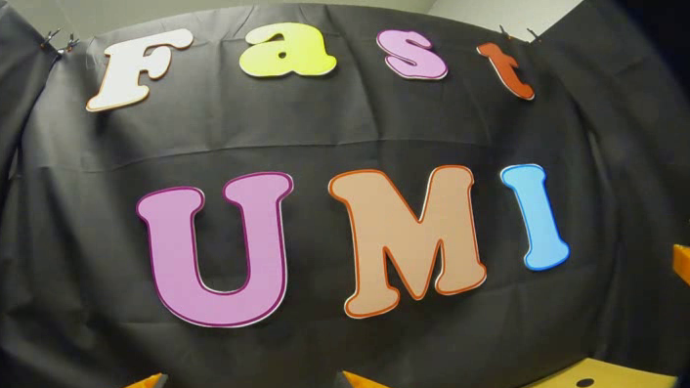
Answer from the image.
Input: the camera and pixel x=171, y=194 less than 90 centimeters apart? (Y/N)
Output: Y
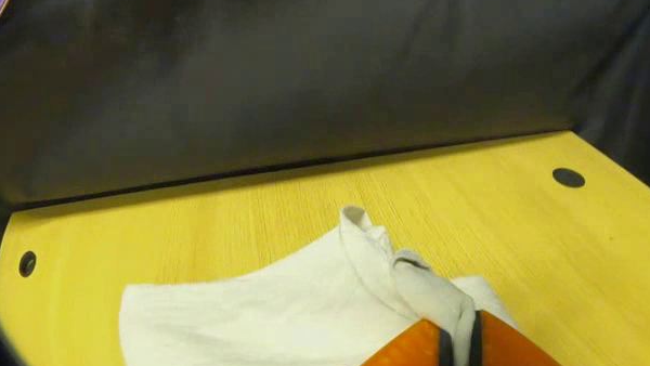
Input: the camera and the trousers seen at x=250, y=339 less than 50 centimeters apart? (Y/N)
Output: Y
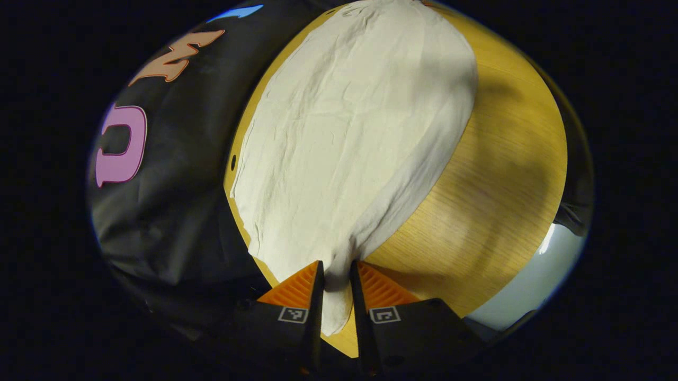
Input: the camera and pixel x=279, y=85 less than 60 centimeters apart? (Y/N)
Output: Y
